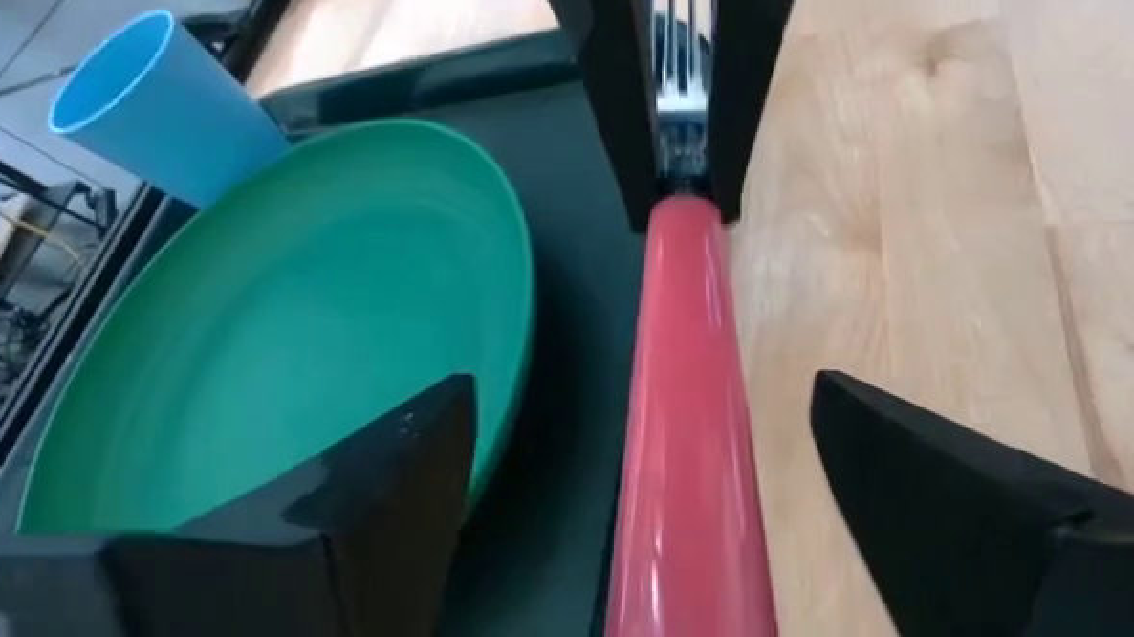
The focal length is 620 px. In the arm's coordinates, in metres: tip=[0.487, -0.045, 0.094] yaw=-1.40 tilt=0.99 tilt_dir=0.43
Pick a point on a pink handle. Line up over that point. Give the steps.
Pink handle: at (683, 425)
Spot straight below the gripper: (742, 531)
Gap right in the image ≈ 0.012 m, after correcting for the viewing angle (in raw pixels, the point is left of the landing spot)
Gap up in the image ≈ -0.016 m, after correcting for the viewing angle (in raw pixels, the point is above the landing spot)
Image right, in the arm's axes = (cos(yaw), sin(yaw)) = (cos(-1.40), sin(-1.40)) = (0.170, -0.985)
Image up, in the arm's axes = (-sin(yaw), cos(yaw)) = (0.985, 0.170)
Move = gap right * image right + gap up * image up = 0.012 * (0.170, -0.985) + (-0.016) * (0.985, 0.170) = (-0.014, -0.015) m
Goal = tip + move = (0.487, -0.045) + (-0.014, -0.015) = (0.473, -0.060) m
Length of the move = sqrt((-0.014)^2 + (-0.015)^2) = 0.021 m
Lined up before moving (within 0.02 m)? 0.021 >= 0.02, so no
